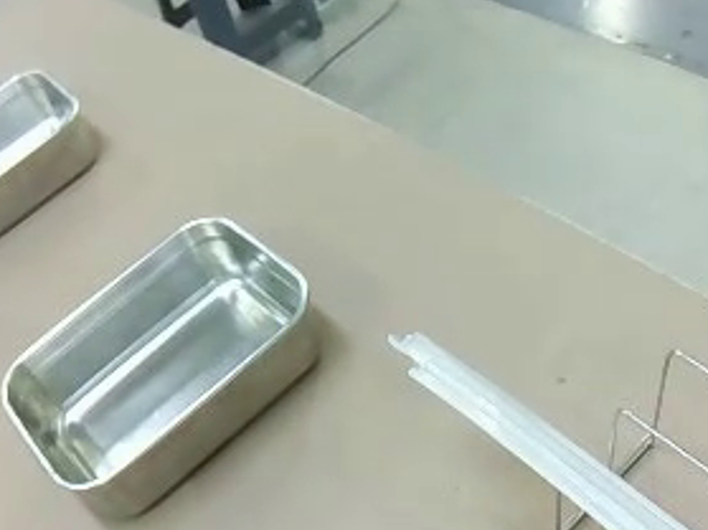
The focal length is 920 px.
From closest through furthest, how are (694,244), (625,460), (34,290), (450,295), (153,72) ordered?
(625,460) → (450,295) → (34,290) → (153,72) → (694,244)

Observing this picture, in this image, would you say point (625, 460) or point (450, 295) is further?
point (450, 295)

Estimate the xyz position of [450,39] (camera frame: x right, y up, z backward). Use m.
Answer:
(0.251, 0.579, -2.309)

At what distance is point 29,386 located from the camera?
564mm

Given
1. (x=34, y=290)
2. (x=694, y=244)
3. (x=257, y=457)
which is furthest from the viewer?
(x=694, y=244)

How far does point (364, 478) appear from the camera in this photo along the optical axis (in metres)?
0.503

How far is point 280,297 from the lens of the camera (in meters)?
0.588

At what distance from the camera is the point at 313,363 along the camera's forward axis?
22.29 inches

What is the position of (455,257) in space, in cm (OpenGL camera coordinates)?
(6.6, 0.5, -59.1)

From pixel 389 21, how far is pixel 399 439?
206.0cm

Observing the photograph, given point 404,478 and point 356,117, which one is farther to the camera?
point 356,117

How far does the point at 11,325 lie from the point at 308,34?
6.424ft

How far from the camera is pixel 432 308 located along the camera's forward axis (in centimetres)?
56.9

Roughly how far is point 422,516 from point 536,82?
1.770m

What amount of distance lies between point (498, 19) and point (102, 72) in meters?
1.633

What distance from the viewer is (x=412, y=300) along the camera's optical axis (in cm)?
57.7

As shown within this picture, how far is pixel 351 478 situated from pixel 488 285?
150mm

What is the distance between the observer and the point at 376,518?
1.589 feet

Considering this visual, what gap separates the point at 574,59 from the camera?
2.130 meters

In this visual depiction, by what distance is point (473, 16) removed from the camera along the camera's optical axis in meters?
2.351

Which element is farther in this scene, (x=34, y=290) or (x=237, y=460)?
(x=34, y=290)

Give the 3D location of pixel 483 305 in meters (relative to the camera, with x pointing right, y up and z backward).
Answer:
(0.079, -0.025, -0.560)

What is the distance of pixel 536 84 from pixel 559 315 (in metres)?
1.654
